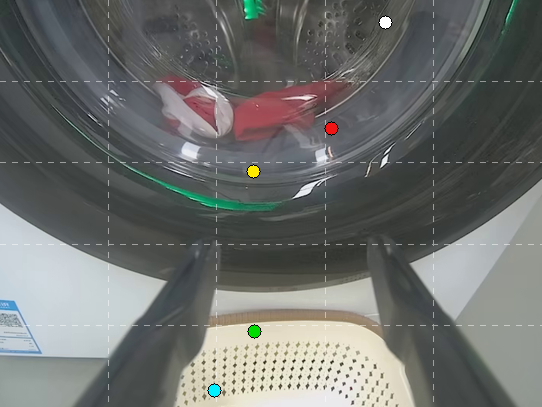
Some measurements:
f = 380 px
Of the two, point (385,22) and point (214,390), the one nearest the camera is point (385,22).
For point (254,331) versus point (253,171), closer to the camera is point (253,171).
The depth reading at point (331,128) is 14.1 inches.
